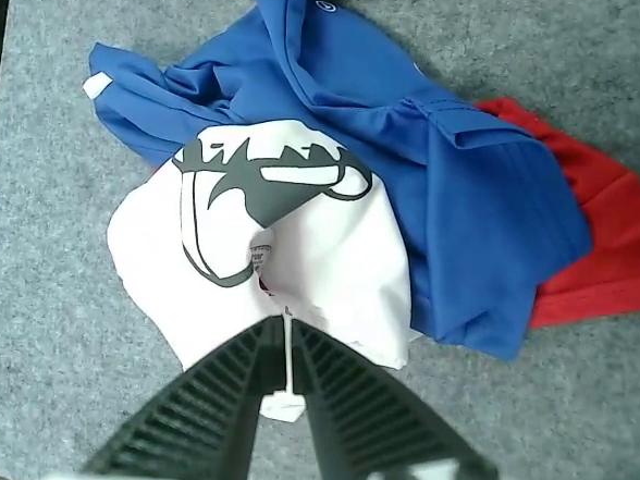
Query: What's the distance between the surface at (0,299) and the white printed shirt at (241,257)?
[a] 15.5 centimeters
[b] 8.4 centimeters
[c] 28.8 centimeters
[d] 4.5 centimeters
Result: c
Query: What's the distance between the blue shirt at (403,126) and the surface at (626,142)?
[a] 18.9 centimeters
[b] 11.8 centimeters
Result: b
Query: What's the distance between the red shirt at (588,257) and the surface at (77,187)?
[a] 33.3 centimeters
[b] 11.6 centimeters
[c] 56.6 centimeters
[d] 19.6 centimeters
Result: a
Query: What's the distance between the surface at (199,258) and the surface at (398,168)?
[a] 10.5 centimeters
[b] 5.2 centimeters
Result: a
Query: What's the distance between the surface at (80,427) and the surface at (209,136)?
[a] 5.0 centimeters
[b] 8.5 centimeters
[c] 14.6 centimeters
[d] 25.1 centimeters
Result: d
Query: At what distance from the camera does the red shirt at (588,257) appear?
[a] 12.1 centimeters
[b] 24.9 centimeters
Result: b
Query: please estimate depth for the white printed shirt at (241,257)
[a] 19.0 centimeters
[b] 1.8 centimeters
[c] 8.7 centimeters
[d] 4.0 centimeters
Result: a
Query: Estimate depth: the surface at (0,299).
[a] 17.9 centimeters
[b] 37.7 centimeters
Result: b
